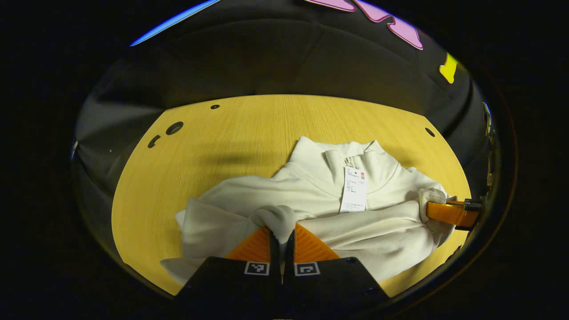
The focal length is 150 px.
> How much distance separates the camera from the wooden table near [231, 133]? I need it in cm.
Close to 26.3 centimetres.
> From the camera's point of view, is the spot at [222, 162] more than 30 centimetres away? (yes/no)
no
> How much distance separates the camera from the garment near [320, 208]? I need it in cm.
The garment near [320, 208] sits about 17.1 centimetres away.
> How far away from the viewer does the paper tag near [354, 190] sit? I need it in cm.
About 18.6 centimetres from the camera.
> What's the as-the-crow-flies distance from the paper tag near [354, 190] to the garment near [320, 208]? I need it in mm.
Straight line: 62 millimetres.
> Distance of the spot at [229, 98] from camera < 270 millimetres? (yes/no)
no
